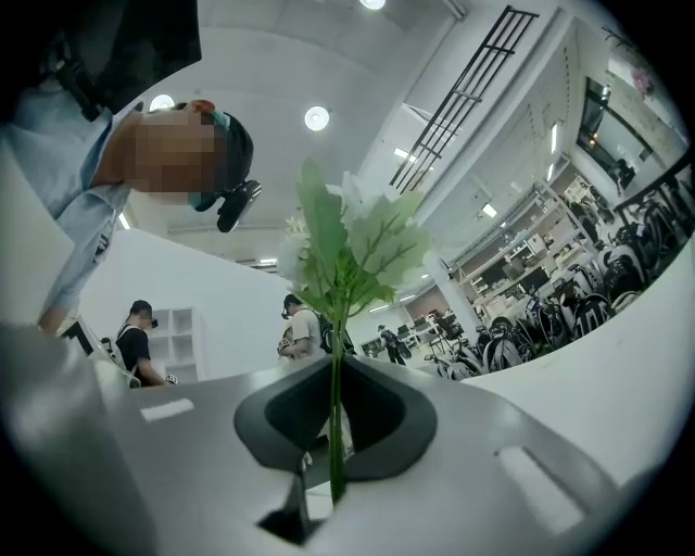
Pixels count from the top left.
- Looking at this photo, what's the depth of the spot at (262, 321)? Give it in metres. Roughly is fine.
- approx. 1.92 metres
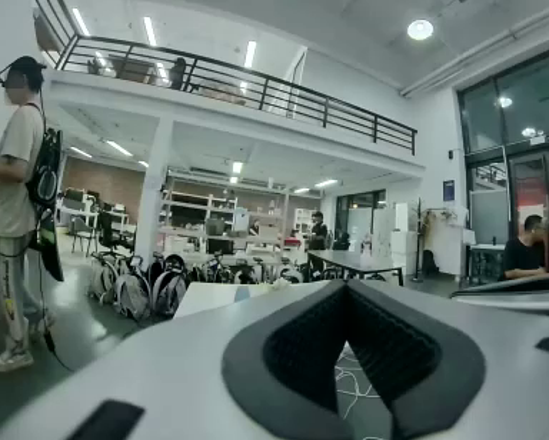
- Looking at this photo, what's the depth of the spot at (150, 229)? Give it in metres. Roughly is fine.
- approx. 3.03 metres
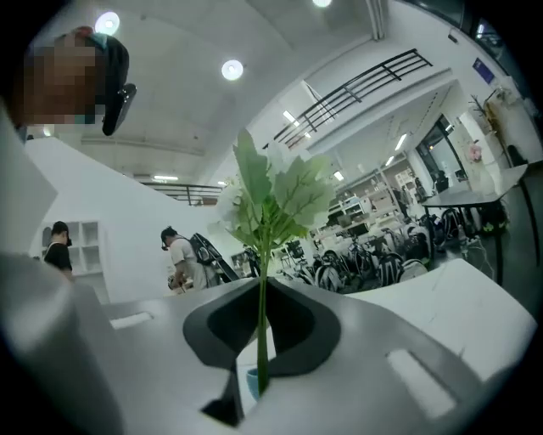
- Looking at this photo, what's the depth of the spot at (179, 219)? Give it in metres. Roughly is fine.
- approx. 2.01 metres
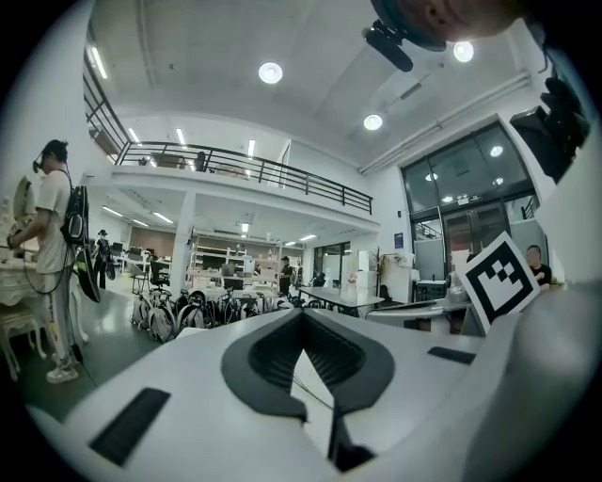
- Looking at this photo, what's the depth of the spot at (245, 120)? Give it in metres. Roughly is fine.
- approx. 3.09 metres
